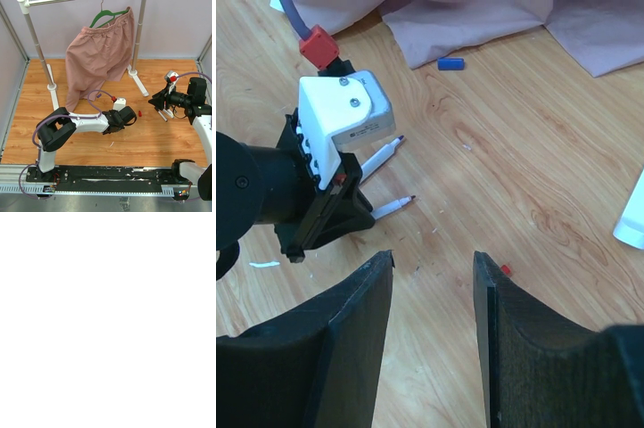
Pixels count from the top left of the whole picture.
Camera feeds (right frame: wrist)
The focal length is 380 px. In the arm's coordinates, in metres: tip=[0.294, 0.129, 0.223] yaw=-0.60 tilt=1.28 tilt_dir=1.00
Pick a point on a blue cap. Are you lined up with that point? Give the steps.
Blue cap: at (450, 62)
Going straight down, the gripper lands at: (463, 328)
Error right in the picture ≈ -0.008 m
Error up in the picture ≈ 0.294 m
Picture right, in the arm's axes = (cos(yaw), sin(yaw)) = (cos(-0.60), sin(-0.60)) = (0.825, -0.565)
Picture up, in the arm's axes = (-sin(yaw), cos(yaw)) = (0.565, 0.825)
Move = error right × picture right + error up × picture up = -0.008 × (0.825, -0.565) + 0.294 × (0.565, 0.825) = (0.160, 0.247) m
Target = tip + move = (0.294, 0.129) + (0.160, 0.247) = (0.454, 0.376) m
Distance to move = √(0.160² + 0.247²) = 0.294 m
Lined up (within 0.02 m)? 0.294 ≥ 0.02, so no
